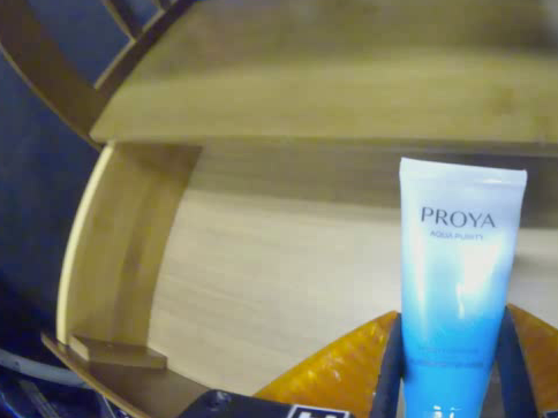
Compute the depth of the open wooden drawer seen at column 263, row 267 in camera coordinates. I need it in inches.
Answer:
11.3 in
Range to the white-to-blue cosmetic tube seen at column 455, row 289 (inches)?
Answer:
4.2 in
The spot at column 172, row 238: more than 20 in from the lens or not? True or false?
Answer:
false
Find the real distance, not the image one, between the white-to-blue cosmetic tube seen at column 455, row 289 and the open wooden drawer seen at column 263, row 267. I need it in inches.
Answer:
7.6 in
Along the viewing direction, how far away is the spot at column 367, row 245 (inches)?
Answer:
10.1 in
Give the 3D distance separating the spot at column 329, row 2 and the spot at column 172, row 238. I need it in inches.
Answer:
10.1 in
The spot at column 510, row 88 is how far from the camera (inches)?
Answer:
4.7 in
